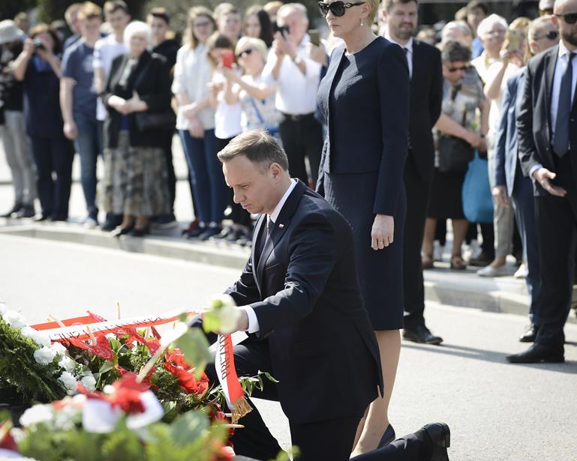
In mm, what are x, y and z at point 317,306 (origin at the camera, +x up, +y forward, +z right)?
(-284, 7999, 107)

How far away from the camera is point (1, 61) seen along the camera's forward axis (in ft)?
86.3

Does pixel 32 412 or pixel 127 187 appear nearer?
pixel 32 412

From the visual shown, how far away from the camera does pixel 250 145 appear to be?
7.88 metres

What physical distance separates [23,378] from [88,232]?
635 inches

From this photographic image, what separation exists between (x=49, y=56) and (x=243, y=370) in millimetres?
16873

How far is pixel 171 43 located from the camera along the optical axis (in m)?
22.7

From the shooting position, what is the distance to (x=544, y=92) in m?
13.2

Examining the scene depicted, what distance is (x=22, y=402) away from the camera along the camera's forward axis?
7.34 m

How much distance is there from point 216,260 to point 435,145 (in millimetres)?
2809

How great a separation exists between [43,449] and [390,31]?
31.6 ft

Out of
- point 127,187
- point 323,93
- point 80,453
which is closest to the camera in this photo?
point 80,453

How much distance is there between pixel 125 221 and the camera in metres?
22.7

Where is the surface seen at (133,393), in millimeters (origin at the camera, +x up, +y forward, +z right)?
(-349, 4559, -330)

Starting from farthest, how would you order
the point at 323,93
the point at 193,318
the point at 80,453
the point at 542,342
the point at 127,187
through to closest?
the point at 127,187 → the point at 542,342 → the point at 323,93 → the point at 193,318 → the point at 80,453

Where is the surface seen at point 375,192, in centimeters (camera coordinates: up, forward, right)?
(19, 1035, 42)

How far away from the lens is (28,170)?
26433 millimetres

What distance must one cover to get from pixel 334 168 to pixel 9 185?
25691 mm

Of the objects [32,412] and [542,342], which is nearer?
[32,412]

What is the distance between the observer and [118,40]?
2365 centimetres

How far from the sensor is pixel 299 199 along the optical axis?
810 cm

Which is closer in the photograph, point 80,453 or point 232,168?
point 80,453

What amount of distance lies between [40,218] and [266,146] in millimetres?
17996
